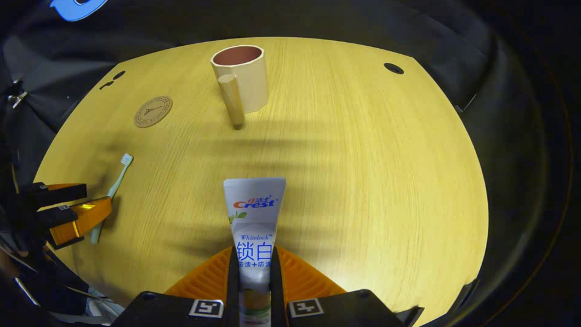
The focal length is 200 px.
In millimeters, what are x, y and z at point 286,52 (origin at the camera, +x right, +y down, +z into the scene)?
(5, -309, 416)

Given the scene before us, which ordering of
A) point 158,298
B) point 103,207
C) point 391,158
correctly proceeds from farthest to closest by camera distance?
point 391,158 → point 103,207 → point 158,298

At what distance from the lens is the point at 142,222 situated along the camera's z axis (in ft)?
0.667

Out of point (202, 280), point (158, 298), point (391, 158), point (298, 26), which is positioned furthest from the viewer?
point (298, 26)

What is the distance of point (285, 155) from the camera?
26.5 cm

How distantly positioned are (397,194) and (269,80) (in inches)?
12.42

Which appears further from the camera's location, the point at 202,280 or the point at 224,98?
the point at 224,98

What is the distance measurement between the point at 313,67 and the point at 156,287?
0.524m

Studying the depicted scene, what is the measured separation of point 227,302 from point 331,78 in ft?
1.358

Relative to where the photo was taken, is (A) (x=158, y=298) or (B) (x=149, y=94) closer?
(A) (x=158, y=298)

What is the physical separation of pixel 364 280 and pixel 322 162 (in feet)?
0.597

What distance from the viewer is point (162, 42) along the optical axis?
431mm

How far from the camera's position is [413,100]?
1.115 ft

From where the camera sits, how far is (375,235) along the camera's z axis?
8.35 inches

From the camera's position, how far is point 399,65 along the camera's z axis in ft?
1.363

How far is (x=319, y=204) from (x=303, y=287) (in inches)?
5.90

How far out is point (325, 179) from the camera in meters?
0.249

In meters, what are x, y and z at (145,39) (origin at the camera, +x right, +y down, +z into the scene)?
(-0.457, -0.486, 0.394)

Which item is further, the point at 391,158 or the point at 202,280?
the point at 391,158

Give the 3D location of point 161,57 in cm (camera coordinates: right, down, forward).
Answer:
(-40.2, -40.7, 44.9)

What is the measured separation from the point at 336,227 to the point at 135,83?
2.016ft

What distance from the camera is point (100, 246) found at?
6.72 inches

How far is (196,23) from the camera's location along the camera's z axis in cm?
38.1
